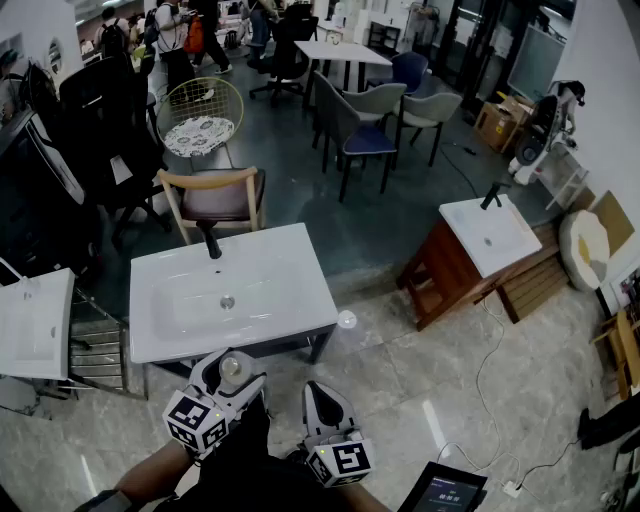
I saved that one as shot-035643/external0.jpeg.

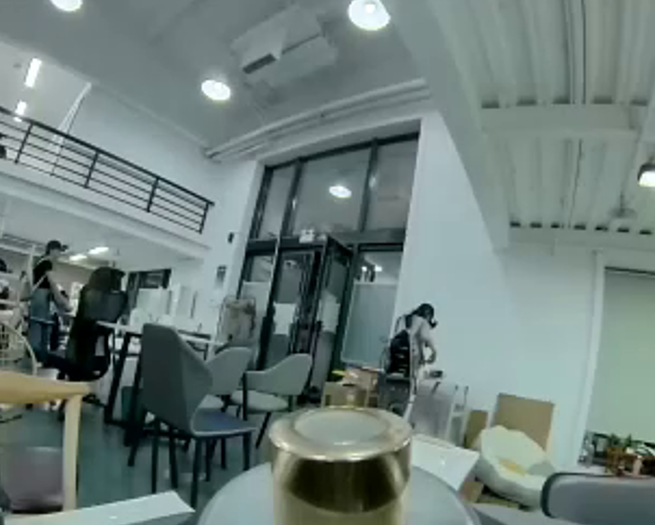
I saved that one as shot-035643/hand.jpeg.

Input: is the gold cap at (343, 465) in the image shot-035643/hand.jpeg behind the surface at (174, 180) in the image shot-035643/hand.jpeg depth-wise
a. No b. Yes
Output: a
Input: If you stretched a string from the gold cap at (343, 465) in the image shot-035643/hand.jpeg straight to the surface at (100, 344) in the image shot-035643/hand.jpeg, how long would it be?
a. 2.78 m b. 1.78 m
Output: a
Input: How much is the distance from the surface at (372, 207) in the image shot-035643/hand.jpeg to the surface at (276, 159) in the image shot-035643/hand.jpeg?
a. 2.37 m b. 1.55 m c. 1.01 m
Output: a
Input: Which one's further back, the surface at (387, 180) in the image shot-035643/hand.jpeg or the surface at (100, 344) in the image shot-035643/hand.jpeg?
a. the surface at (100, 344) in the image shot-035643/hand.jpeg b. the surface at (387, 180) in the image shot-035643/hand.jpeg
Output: b
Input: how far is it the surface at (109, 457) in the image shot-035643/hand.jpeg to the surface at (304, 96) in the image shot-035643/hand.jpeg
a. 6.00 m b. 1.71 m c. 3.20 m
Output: a
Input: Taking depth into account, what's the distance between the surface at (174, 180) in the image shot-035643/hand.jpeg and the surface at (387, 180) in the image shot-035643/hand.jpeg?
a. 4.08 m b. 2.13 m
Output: a
